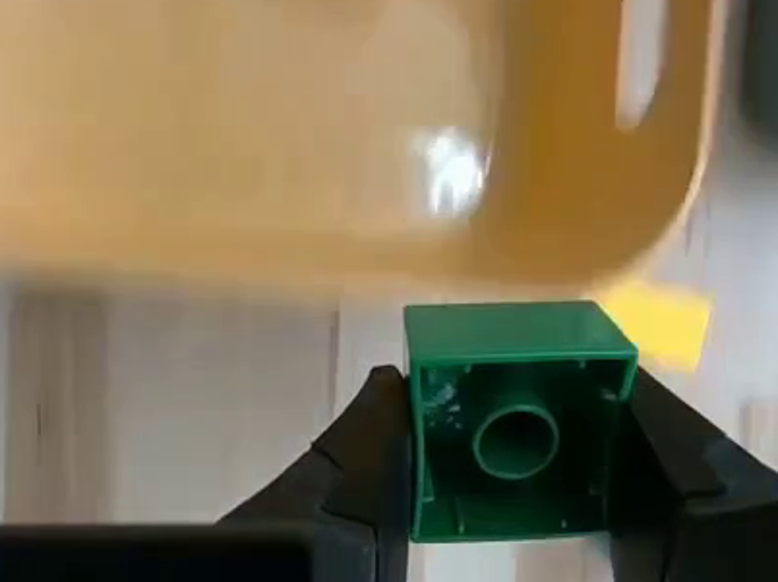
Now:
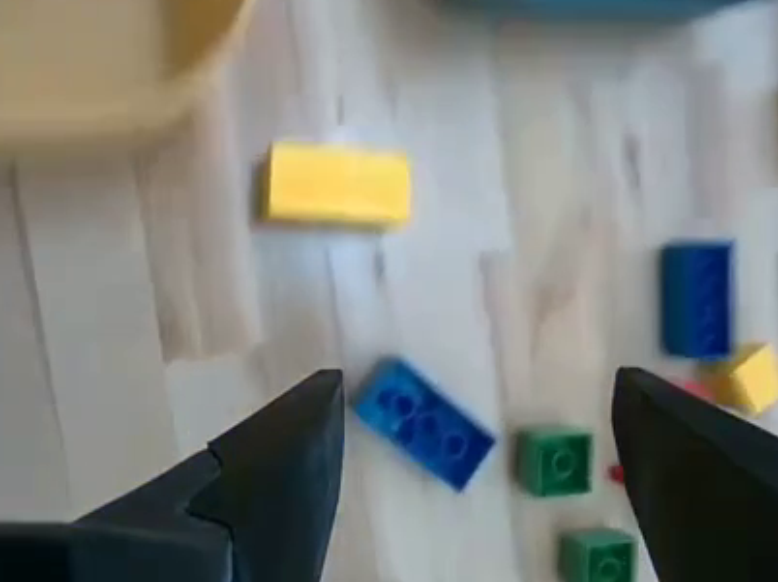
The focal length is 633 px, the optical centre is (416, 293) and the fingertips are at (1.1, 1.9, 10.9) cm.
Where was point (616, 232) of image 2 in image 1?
out of view
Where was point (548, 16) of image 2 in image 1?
out of view
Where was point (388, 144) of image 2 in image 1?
[685, 277]
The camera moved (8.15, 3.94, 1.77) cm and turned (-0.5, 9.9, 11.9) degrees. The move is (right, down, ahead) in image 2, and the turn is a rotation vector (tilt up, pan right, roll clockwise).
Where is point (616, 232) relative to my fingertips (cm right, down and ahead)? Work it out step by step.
In image 1: out of view, so can't triangulate
Estimated depth ≈ 34.5 cm
Right of the camera = (x - centre x) * depth / focal length = (616 - 416) * 34.5 / 633 = 10.9 cm
Down from the camera = (y - centre y) * depth / focal length = (232 - 293) * 34.5 / 633 = -3.3 cm
From the fingertips = (right, down, depth) - fingertips = (10.9, -3.3, 34.5) - (1.1, 1.9, 10.9) = (9.8, -5.2, 23.6) cm
Between the fingers? no
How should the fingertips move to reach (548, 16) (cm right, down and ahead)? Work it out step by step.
In image 1: out of view, so can't triangulate
Estimated depth ≈ 31.7 cm
Right of the camera = (x - centre x) * depth / focal length = (548 - 416) * 31.7 / 633 = 6.6 cm
Down from the camera = (y - centre y) * depth / focal length = (16 - 293) * 31.7 / 633 = -13.9 cm
From the fingertips = (right, down, depth) - fingertips = (6.6, -13.9, 31.7) - (1.1, 1.9, 10.9) = (5.5, -15.8, 20.8) cm
Between the fingers? no
